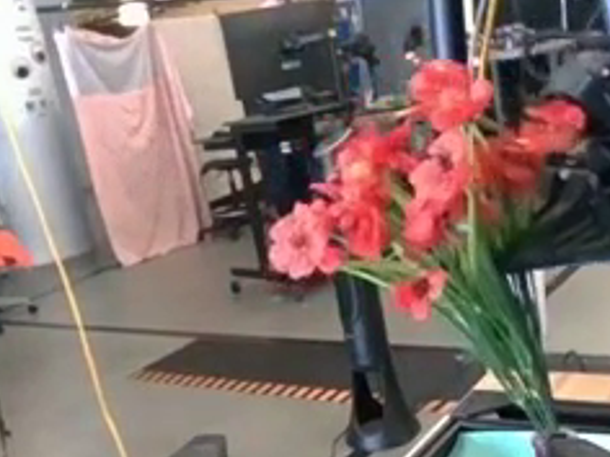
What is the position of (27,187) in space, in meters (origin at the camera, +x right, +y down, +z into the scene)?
(-1.899, -0.272, 5.809)

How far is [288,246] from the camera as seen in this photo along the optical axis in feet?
1.501

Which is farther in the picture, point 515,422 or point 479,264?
point 515,422

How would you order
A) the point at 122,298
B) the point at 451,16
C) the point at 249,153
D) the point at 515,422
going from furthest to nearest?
the point at 122,298, the point at 249,153, the point at 451,16, the point at 515,422

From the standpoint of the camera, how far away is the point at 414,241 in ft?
1.450

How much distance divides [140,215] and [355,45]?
7.729ft

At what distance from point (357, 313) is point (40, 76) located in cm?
401.0

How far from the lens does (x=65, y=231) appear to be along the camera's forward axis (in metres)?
5.998

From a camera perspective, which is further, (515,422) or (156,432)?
(156,432)

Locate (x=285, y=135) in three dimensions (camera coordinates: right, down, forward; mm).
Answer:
(-94, -447, 4202)

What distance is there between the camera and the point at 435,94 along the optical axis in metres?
0.451

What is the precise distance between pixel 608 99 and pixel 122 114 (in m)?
5.617

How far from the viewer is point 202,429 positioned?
10.013 ft

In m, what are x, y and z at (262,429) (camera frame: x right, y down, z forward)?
(-0.153, 0.726, 2.956)

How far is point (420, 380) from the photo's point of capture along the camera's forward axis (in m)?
2.991

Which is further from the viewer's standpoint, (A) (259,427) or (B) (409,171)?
(A) (259,427)

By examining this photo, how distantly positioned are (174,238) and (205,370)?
2.565 m

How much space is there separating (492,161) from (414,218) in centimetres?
5.2

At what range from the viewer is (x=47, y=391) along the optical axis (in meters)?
3.787

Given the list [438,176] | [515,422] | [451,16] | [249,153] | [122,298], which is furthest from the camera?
[122,298]

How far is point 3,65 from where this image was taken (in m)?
5.776

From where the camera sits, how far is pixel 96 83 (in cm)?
579.9

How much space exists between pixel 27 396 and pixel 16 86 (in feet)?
9.113
